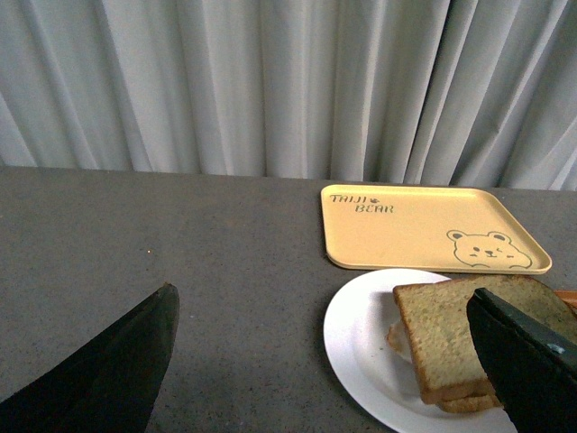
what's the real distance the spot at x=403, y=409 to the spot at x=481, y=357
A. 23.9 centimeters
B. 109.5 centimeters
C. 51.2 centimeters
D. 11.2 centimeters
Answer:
A.
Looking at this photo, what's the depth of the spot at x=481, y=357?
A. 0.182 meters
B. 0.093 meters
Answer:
B.
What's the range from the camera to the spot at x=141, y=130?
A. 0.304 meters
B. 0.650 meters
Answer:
B.
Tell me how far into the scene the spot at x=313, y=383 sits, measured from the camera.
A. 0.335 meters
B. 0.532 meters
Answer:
A.
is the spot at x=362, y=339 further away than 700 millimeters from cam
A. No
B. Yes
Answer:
A.
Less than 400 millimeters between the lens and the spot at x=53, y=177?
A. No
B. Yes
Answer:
A.
